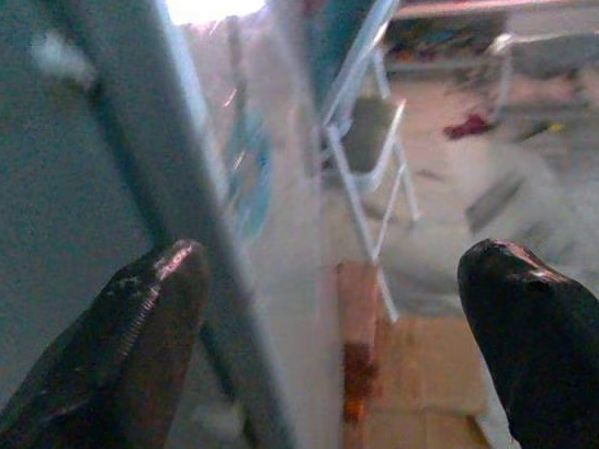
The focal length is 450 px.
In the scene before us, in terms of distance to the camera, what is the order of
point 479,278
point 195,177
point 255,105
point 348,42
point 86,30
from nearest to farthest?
point 479,278 → point 86,30 → point 195,177 → point 255,105 → point 348,42

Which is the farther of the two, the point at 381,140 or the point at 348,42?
the point at 381,140

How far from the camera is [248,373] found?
0.301 meters

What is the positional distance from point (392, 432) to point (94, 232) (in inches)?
30.72

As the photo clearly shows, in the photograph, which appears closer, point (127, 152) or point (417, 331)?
point (127, 152)

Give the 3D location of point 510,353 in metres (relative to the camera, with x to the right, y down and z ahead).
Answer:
(0.038, 0.023, 0.078)

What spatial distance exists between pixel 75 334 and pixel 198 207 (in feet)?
0.500

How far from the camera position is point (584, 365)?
0.201 ft

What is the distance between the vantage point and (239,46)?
28.0 cm

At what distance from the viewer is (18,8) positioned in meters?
0.161

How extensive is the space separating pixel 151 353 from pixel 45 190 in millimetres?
174

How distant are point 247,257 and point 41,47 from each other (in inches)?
5.55

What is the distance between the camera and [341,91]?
731mm

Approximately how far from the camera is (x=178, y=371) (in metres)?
0.081

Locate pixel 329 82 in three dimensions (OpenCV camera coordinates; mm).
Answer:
(50, -236, 749)

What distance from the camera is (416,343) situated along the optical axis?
98.1 cm

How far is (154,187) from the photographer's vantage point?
0.208 m

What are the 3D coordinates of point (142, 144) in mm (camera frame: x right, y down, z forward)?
(-68, -35, 194)

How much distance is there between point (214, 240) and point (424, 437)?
2.519ft

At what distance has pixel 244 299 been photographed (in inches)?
10.22

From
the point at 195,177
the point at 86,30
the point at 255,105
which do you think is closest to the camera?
the point at 86,30

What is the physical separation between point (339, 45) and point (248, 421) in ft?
1.931

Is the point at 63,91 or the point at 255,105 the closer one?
the point at 63,91
